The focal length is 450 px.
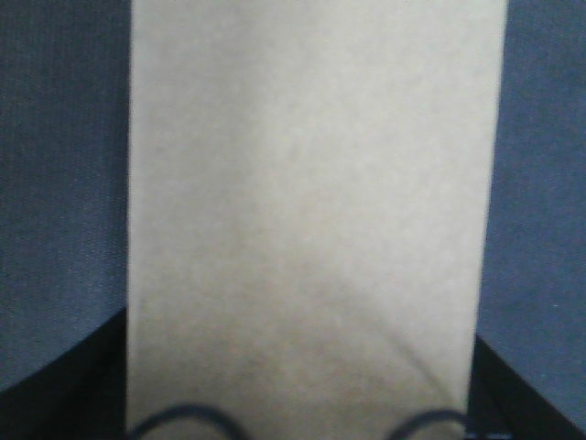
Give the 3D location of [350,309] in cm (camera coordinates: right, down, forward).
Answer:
(1.1, 1.8, 7.3)

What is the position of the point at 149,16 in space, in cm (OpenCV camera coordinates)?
(-2.2, -2.9, 7.2)

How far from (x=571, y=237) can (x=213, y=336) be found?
9.57 inches

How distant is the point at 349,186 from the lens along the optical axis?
0.073 meters

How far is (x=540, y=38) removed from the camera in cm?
21.3

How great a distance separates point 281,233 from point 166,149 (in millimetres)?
23

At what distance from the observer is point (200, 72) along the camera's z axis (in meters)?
0.072

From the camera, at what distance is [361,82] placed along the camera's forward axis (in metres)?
0.072

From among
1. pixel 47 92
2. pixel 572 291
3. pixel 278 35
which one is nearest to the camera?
pixel 278 35

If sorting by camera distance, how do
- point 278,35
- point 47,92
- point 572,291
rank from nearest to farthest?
point 278,35, point 47,92, point 572,291

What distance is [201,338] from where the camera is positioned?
0.074 metres

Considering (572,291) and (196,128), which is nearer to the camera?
(196,128)

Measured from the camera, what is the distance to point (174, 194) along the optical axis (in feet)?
0.241

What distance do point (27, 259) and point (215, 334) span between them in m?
0.141

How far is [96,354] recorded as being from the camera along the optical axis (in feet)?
0.259

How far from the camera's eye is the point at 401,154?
0.073 metres

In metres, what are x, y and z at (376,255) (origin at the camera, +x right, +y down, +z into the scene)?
(0.015, 0.009, 0.073)

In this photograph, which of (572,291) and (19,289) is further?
(572,291)

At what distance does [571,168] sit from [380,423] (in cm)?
22.7

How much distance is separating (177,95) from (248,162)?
0.051 feet

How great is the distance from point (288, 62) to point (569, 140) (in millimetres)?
219

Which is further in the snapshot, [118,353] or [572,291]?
[572,291]

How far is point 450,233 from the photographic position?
7.4cm
